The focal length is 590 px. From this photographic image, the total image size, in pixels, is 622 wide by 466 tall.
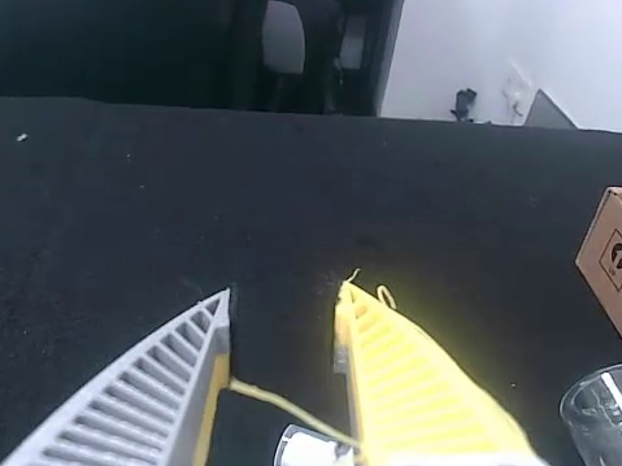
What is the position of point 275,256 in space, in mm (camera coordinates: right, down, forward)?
(-23, 15, 392)

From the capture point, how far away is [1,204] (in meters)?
0.412

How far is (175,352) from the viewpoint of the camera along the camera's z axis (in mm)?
111

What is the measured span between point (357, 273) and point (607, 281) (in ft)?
0.503

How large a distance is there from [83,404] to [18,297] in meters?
0.288

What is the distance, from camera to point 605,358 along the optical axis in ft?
1.128

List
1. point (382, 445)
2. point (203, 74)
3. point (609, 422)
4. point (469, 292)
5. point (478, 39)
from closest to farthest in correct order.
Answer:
point (382, 445) < point (609, 422) < point (469, 292) < point (203, 74) < point (478, 39)

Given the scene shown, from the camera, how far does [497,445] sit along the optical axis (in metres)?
0.087

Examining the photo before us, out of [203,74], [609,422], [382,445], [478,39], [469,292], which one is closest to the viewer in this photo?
[382,445]

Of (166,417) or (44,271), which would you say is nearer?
(166,417)

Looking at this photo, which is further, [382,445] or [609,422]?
[609,422]

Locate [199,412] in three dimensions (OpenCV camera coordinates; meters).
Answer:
(-0.019, 0.030, 0.103)

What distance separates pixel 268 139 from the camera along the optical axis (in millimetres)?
511

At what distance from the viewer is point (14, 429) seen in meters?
0.282

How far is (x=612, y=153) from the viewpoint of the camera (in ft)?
1.780

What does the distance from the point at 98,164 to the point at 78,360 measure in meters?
0.195

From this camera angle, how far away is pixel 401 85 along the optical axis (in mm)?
1706

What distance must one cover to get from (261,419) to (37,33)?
1.850ft

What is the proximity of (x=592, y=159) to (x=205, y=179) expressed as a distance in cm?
34.2

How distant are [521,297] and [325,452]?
0.582 ft

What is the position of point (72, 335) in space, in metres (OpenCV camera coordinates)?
(-0.131, 0.056, 0.327)

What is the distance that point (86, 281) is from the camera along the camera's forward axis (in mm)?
360

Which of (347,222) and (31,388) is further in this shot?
(347,222)
